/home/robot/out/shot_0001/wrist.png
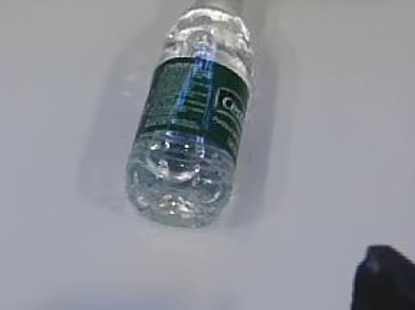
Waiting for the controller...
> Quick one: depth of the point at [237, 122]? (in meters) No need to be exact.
0.40
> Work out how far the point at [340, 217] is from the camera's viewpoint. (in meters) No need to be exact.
0.41
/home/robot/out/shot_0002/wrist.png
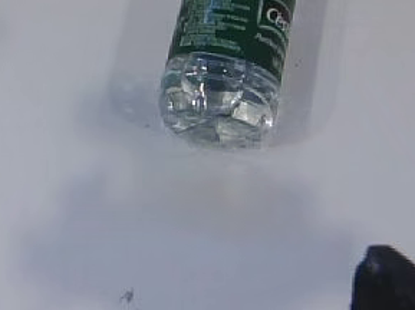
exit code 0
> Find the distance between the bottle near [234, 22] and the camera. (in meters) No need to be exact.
0.34
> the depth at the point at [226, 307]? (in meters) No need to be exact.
0.36
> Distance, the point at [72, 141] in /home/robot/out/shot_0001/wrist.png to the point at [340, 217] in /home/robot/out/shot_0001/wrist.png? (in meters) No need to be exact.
0.17
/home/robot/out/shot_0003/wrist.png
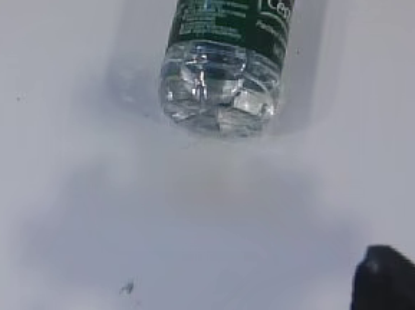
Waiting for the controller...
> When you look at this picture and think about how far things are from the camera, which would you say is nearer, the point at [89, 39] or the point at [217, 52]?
point at [217, 52]
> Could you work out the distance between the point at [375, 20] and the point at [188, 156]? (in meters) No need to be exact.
0.13
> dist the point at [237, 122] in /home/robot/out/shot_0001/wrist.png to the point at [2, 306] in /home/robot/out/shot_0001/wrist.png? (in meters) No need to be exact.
0.17
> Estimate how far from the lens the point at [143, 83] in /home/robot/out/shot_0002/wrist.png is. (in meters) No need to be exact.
0.40
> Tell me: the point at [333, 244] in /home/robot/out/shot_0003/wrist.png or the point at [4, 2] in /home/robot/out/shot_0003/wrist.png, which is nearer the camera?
point at [333, 244] in /home/robot/out/shot_0003/wrist.png
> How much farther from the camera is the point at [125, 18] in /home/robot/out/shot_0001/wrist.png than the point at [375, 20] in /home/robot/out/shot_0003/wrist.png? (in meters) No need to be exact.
0.12
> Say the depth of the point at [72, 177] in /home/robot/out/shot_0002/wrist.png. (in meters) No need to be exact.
0.39
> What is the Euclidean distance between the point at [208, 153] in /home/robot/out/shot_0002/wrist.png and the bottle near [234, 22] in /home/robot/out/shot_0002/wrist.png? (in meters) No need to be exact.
0.08
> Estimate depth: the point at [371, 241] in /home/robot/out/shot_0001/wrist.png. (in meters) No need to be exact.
0.41
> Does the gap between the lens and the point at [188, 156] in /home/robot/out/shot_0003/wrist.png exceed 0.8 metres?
No
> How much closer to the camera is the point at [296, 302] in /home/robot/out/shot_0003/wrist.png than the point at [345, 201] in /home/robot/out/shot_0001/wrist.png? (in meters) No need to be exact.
0.07
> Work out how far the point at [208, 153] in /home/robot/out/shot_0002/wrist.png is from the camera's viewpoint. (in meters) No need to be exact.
0.39
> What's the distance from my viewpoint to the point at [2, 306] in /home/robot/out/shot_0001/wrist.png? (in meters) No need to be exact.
0.39
